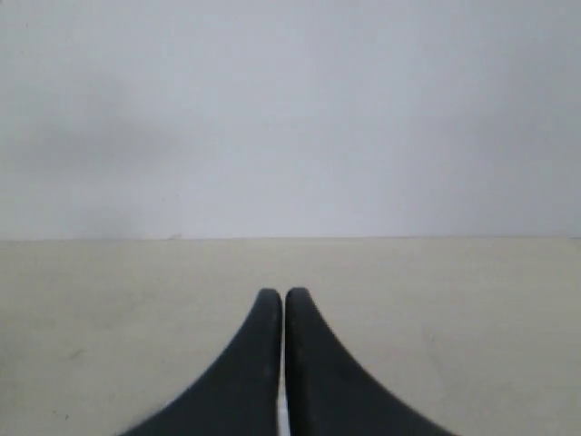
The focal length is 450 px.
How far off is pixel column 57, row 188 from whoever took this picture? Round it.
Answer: 68 centimetres
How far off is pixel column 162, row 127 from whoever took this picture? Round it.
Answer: 62 centimetres
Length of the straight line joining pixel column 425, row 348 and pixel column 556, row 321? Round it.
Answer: 15 centimetres
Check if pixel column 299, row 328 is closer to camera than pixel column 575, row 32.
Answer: Yes
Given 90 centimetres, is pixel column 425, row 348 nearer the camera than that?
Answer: Yes
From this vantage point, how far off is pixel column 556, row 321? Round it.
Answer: 49 centimetres
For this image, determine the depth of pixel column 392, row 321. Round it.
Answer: 50 centimetres
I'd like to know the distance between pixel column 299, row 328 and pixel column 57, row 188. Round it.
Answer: 69 centimetres
